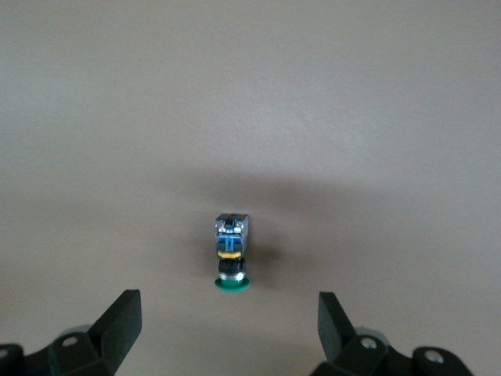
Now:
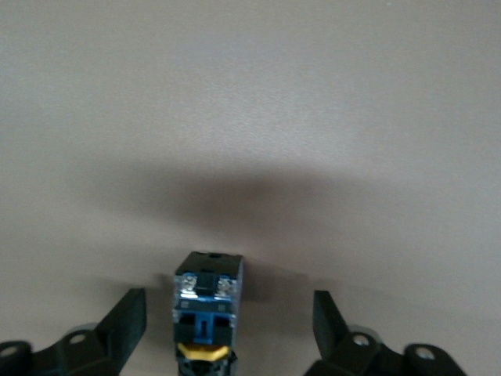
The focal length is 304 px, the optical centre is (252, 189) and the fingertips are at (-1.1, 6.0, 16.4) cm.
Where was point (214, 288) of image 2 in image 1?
[233, 226]
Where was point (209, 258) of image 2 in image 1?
[230, 215]
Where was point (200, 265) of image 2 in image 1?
[226, 217]
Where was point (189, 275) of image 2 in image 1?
[221, 221]
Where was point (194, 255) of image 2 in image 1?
[223, 215]
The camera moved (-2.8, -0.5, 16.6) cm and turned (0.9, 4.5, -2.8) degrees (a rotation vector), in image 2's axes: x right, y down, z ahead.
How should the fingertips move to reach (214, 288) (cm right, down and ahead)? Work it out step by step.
Match in image 1: (233, 226)
Lens distortion: small
With the camera's turn undone = (233, 226) rotated by (-0.9, -4.5, 2.8) degrees = (207, 230)
Parallax in y = 230 - 288 = -58 px
Pixels from centre = 230 - 189 = 41 px
Depth = (focal length * move down - pixels from centre * move ahead) / parallax = (304 * (-0.5) - 41 * 16.6) / (-58) = (-152 - 680.6) / (-58) = -832.6 / (-58) = 14.4 cm
Right of the camera = (x - centre x) * depth / focal length = (214 - 252) * 14.4 / 304 = -1.8 cm
Down from the camera = (y - centre y) * depth / focal length = (288 - 189) * 14.4 / 304 = 4.7 cm
From the fingertips = (right, down, depth) - fingertips = (-1.8, 4.7, 14.4) - (-1.1, 6.0, 16.4) = (-0.7, -1.3, -2.0) cm
Is that point where the fingertips would close? maybe
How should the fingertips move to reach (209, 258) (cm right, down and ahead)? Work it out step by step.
Match in image 1: (230, 215)
Lens distortion: small
With the camera's turn undone = (230, 215) rotated by (-0.9, -4.5, 2.8) degrees = (204, 218)
Parallax in y = 218 - 258 = -40 px
Pixels from centre = 218 - 189 = 29 px
Depth = (focal length * move down - pixels from centre * move ahead) / parallax = (304 * (-0.5) - 29 * 16.6) / (-40) = (-152 - 481.4) / (-40) = -633.4 / (-40) = 15.8 cm
Right of the camera = (x - centre x) * depth / focal length = (209 - 252) * 15.8 / 304 = -2.2 cm
Down from the camera = (y - centre y) * depth / focal length = (258 - 189) * 15.8 / 304 = 3.6 cm
From the fingertips = (right, down, depth) - fingertips = (-2.2, 3.6, 15.8) - (-1.1, 6.0, 16.4) = (-1.1, -2.4, -0.6) cm
Is that point where the fingertips would close? no
